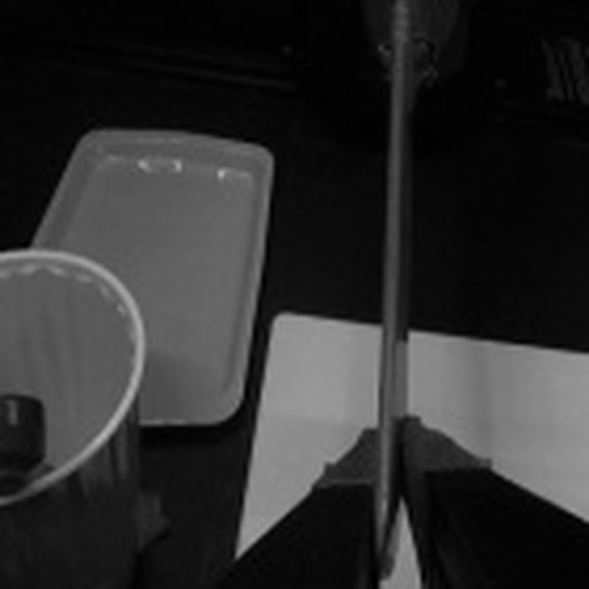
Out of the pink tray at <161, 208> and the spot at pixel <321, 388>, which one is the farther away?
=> the pink tray at <161, 208>
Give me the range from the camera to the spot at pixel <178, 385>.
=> 44.8 centimeters
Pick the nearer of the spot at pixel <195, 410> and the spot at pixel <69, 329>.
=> the spot at pixel <69, 329>
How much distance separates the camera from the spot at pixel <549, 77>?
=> 70.1 centimeters
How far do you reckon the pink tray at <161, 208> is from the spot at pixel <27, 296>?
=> 23.4 centimeters
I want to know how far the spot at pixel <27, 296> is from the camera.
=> 33.2 centimeters
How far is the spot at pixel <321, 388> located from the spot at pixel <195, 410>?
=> 8.3 centimeters
